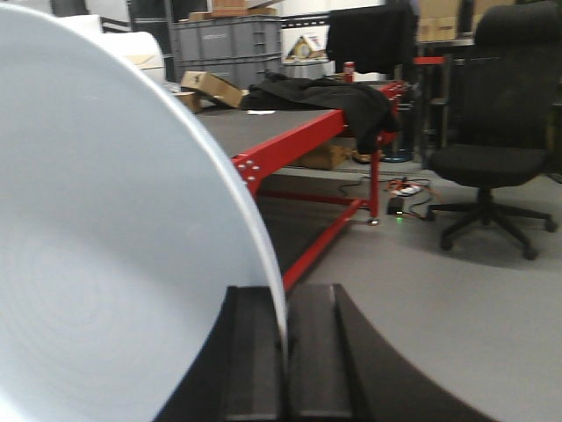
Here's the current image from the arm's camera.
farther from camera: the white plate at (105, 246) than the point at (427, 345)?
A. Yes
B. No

B

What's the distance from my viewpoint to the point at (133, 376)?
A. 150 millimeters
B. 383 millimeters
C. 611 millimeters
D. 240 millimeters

A

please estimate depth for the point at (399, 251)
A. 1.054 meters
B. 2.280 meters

B

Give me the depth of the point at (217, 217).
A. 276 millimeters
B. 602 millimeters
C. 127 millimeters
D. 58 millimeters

C

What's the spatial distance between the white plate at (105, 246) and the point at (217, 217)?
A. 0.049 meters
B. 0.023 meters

A

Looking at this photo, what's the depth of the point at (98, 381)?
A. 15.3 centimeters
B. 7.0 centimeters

A

